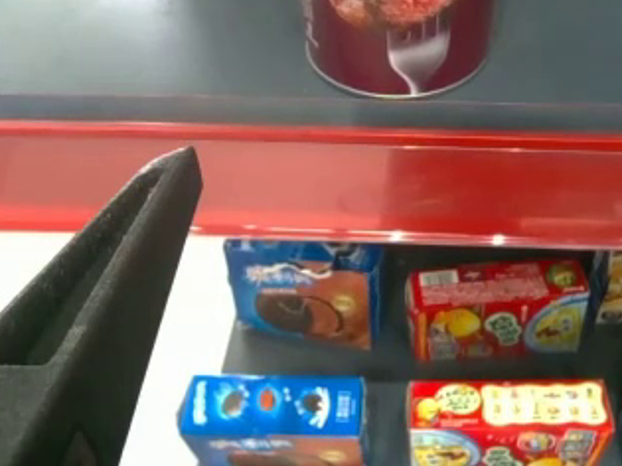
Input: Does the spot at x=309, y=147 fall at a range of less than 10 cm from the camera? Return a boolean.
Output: false
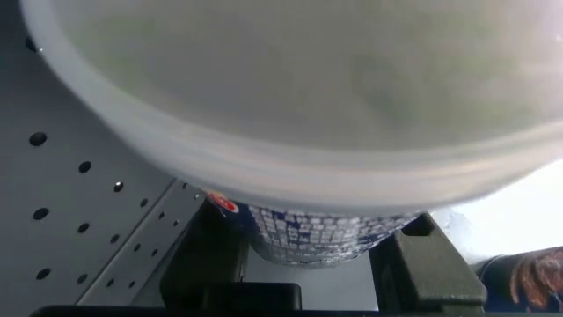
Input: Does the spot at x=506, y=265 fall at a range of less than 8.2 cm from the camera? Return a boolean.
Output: false
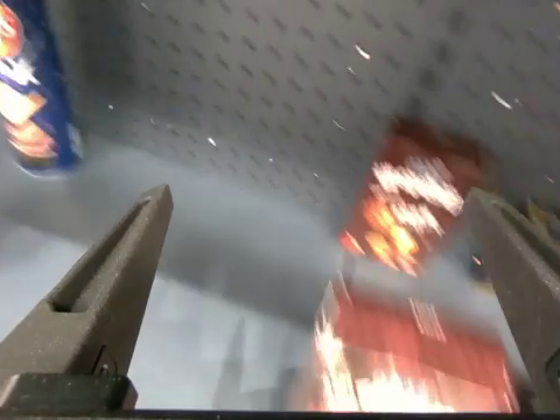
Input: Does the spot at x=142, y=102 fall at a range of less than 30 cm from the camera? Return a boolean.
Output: false
